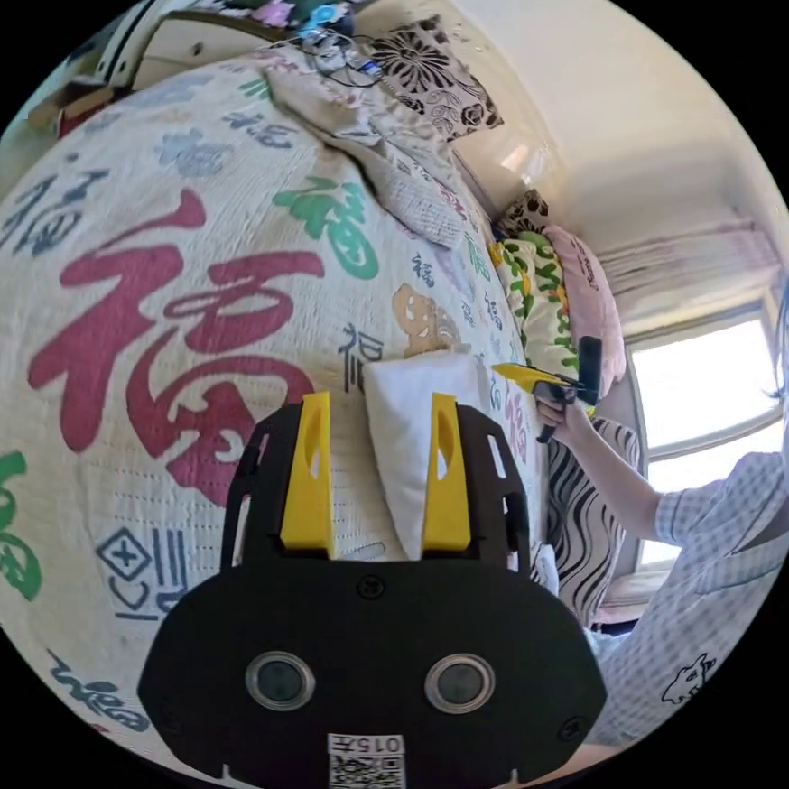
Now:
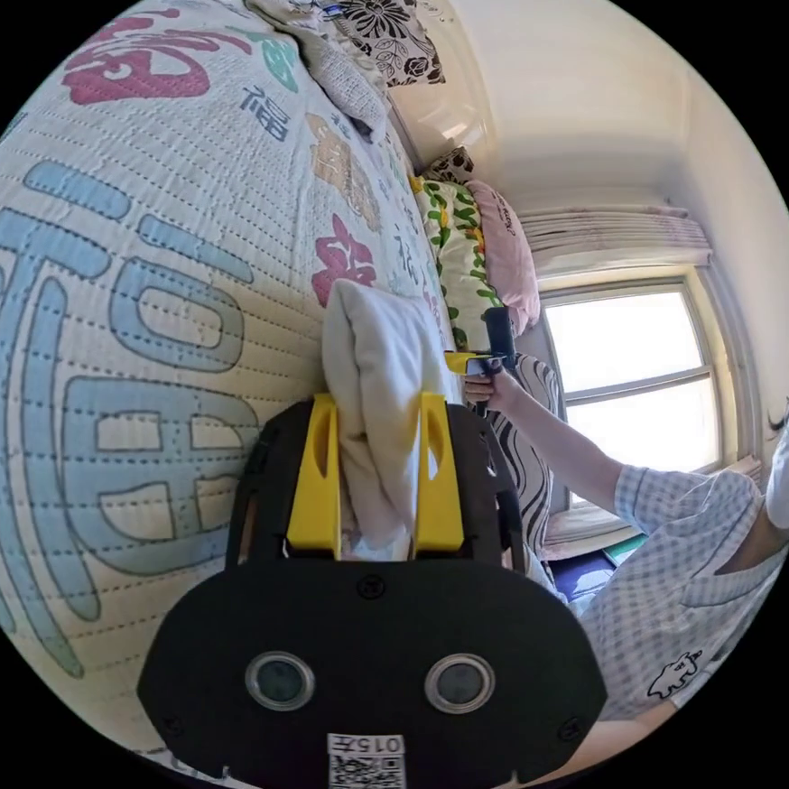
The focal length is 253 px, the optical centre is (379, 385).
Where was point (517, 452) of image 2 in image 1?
[587, 524]
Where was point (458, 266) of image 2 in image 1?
[542, 336]
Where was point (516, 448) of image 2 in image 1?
[588, 520]
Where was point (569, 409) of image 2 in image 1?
[651, 466]
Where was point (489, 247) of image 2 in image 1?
[573, 307]
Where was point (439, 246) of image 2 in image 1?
[523, 318]
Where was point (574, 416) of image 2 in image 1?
[656, 473]
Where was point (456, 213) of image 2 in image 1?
[537, 272]
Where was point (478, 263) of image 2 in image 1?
[562, 327]
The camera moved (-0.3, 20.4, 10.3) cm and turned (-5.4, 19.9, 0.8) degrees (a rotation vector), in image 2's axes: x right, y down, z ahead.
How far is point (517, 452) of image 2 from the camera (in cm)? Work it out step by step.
In image 1: (587, 524)
Lens distortion: too large to triangulate
Estimated depth ≈ 93.5 cm
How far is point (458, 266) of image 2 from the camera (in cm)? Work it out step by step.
In image 1: (542, 336)
Lens distortion: too large to triangulate
Estimated depth ≈ 100.9 cm
